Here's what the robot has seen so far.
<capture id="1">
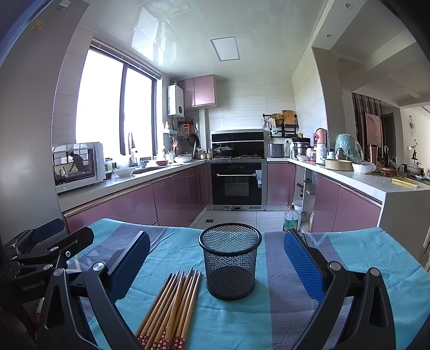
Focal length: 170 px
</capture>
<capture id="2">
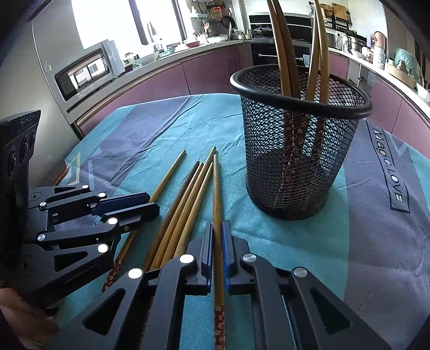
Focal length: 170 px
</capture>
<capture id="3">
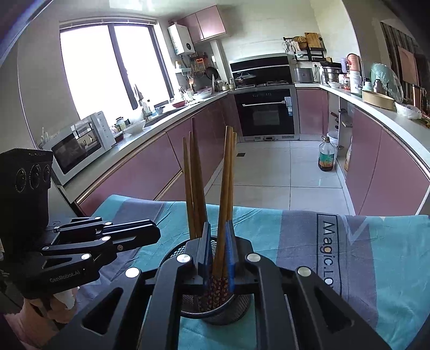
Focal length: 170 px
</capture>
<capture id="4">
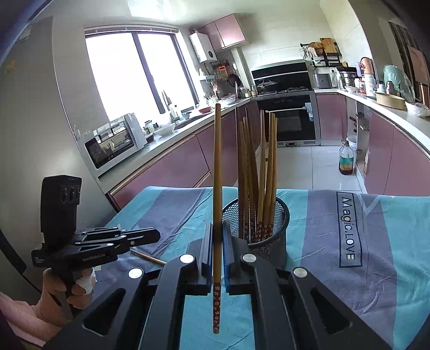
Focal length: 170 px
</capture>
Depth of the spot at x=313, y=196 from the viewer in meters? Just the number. 0.29
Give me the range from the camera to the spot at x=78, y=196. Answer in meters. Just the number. 0.18
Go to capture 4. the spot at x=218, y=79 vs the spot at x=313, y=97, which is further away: spot at x=218, y=79
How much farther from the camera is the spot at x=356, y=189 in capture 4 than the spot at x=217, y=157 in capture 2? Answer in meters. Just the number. 0.90
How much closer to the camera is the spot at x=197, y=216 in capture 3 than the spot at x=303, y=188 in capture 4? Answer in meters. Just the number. 1.22
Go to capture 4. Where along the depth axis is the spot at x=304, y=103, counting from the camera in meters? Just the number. 1.69
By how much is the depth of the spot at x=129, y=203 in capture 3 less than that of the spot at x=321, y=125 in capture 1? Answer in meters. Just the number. 1.09
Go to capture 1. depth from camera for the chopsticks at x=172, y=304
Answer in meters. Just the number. 0.19
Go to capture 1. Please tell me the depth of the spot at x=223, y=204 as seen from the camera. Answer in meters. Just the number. 2.52
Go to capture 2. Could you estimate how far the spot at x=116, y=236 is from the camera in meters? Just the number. 0.10
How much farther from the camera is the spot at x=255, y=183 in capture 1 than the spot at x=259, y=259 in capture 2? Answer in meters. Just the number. 2.26
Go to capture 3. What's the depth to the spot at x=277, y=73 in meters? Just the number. 1.82
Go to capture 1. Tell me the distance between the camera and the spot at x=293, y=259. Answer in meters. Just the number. 0.09
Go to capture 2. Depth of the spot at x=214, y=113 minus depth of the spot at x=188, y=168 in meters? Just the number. 0.06
